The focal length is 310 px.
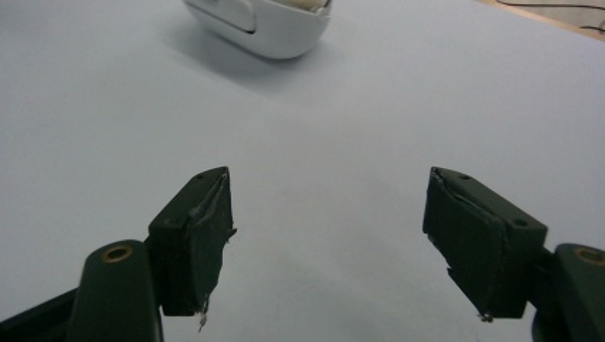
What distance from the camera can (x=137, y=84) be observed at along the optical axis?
9.36 inches

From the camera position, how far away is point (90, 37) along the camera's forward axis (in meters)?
0.270

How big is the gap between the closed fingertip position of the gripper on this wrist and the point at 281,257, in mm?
68

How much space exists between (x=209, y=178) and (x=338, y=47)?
218 mm

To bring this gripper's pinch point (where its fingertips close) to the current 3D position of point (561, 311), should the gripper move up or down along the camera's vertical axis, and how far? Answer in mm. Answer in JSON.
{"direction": "down", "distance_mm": 20}

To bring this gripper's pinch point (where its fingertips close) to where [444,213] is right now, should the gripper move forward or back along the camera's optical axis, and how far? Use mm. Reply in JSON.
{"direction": "back", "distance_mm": 21}

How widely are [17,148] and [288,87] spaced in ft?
0.613

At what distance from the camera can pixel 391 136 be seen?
0.216 m

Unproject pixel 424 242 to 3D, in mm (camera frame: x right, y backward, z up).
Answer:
(69, -174, -40)

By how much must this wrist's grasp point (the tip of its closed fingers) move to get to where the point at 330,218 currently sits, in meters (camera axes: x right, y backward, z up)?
(0.008, -0.067, -0.019)

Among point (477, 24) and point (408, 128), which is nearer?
point (408, 128)

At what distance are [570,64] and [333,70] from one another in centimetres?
21.4

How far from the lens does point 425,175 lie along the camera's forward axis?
199 millimetres

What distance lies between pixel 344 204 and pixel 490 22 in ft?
0.862

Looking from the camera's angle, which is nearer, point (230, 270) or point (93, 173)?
point (230, 270)

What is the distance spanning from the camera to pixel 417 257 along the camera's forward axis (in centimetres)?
16.9

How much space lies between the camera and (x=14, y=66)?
0.805 feet

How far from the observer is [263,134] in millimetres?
213

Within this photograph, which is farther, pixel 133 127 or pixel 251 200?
pixel 133 127

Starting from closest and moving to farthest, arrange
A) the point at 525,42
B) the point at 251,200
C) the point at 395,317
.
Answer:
1. the point at 395,317
2. the point at 251,200
3. the point at 525,42

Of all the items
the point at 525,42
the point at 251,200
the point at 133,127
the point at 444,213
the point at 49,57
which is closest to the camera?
the point at 444,213

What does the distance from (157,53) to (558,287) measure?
29.0 cm

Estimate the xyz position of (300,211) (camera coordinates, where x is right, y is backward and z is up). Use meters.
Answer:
(0.000, -0.181, -0.023)

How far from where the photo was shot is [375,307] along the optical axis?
15.4 centimetres

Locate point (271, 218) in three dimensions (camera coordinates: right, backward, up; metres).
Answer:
(-0.017, -0.178, -0.027)

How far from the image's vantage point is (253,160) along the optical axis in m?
0.200

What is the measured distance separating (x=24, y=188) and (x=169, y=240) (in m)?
0.180
